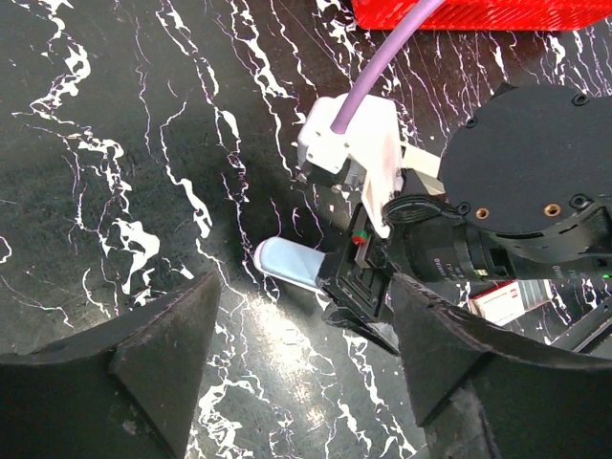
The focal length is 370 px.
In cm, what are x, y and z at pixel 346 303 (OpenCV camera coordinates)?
(2.3, 4.2, 22.2)

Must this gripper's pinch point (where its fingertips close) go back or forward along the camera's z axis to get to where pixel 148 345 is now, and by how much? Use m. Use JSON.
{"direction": "back", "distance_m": 0.064}

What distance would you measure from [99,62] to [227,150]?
121 millimetres

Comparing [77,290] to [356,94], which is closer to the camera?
[356,94]

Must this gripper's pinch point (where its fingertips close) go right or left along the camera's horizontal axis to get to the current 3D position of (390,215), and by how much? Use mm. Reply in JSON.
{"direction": "right", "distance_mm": 51}

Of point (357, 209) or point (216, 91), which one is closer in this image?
point (357, 209)

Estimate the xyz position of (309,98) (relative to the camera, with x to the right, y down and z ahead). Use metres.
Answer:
(0.002, -0.132, 0.367)

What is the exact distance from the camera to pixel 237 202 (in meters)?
0.329

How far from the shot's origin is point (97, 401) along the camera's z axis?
0.212 feet

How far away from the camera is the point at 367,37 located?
0.403 metres

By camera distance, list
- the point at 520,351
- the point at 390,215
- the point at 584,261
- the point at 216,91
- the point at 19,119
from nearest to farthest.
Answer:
1. the point at 520,351
2. the point at 584,261
3. the point at 390,215
4. the point at 19,119
5. the point at 216,91

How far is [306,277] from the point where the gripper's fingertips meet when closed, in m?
0.149

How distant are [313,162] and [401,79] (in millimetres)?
271

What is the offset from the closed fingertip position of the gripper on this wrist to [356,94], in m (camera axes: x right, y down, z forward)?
(0.026, -0.087, 0.033)

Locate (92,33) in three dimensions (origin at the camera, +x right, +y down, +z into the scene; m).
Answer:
(-0.174, -0.161, 0.299)

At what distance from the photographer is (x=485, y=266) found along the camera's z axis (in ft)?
0.678

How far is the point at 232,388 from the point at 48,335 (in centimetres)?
14.4

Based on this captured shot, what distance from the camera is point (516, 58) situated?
49.1cm

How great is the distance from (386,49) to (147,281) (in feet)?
0.783

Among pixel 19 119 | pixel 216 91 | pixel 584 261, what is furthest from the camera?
pixel 216 91

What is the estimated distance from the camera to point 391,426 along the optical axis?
36.2 centimetres

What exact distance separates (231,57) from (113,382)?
0.333 meters

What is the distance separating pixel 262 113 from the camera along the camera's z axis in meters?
0.347

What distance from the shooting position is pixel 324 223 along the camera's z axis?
359 millimetres

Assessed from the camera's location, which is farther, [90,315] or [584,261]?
[90,315]

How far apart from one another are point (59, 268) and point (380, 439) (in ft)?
1.042

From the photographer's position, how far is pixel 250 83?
346 mm
